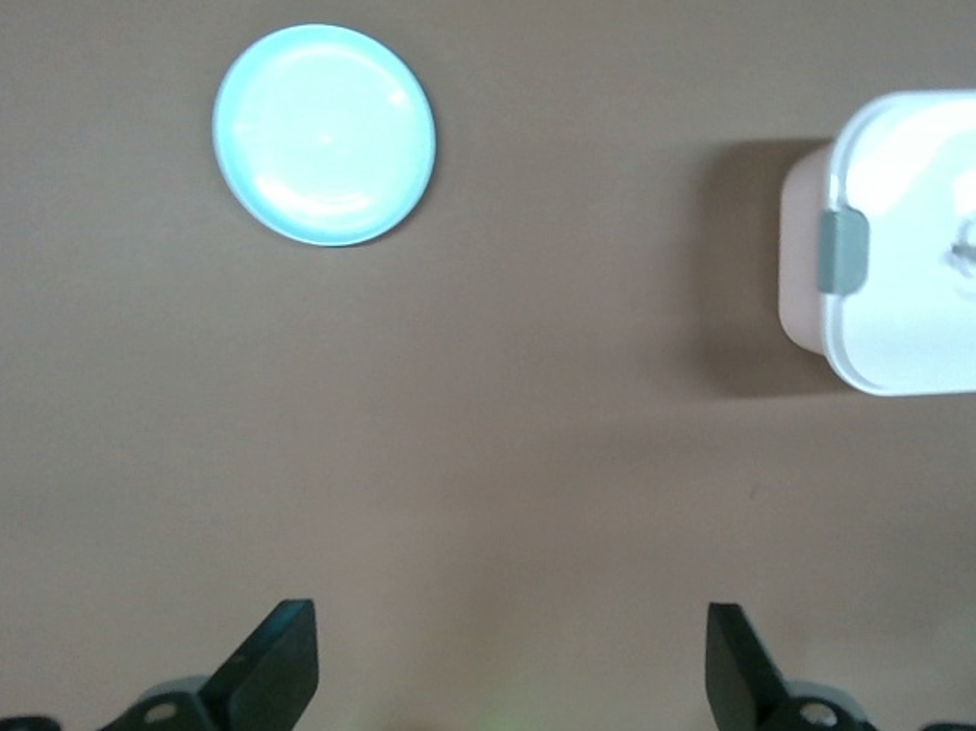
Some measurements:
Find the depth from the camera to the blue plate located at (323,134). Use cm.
Roughly 58.7 centimeters.

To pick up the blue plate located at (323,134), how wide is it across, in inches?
Roughly 7.5 inches.

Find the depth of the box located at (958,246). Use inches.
Roughly 20.9 inches.

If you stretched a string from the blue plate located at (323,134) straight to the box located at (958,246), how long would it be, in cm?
Roughly 54.6 centimeters.

